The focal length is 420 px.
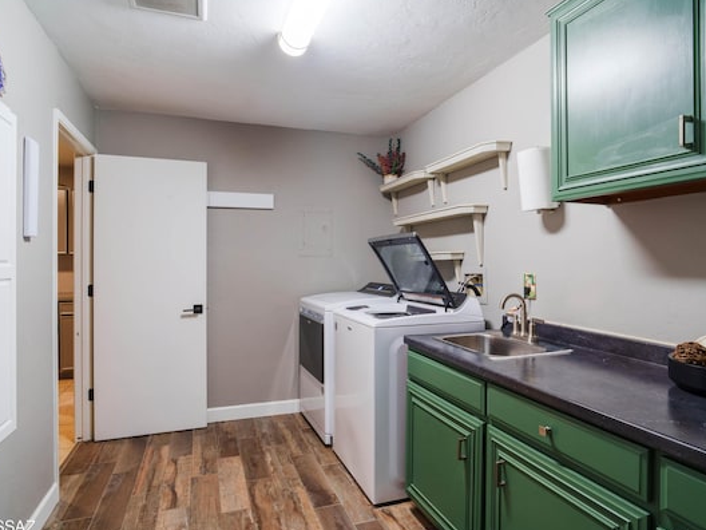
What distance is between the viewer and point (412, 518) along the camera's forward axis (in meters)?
2.11

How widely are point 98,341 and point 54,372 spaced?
84 cm

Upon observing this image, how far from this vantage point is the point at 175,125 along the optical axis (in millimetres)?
3332

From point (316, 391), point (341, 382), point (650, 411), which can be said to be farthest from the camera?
point (316, 391)

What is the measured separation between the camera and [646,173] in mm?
1320

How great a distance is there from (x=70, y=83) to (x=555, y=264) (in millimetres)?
2917

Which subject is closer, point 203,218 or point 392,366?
point 392,366

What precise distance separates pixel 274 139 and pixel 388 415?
8.07 feet

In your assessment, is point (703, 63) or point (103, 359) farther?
point (103, 359)

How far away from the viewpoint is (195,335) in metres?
3.22

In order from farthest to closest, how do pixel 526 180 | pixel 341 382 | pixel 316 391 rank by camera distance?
pixel 316 391 > pixel 341 382 > pixel 526 180

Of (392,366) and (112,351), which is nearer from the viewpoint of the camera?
(392,366)

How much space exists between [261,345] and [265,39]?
2.32 m

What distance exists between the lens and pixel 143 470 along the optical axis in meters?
2.59

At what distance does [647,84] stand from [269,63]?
1894mm

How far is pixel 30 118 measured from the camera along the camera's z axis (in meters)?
1.90

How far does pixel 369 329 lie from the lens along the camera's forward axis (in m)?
2.23

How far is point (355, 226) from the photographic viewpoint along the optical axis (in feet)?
12.5

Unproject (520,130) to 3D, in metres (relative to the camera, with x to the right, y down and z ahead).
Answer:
(0.90, -0.72, 2.28)

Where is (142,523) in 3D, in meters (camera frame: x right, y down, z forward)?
(-1.04, 1.28, 2.05)

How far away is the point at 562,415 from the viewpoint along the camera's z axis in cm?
123

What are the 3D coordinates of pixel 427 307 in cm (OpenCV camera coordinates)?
(46, 26, 263)

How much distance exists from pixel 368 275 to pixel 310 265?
1.80 ft
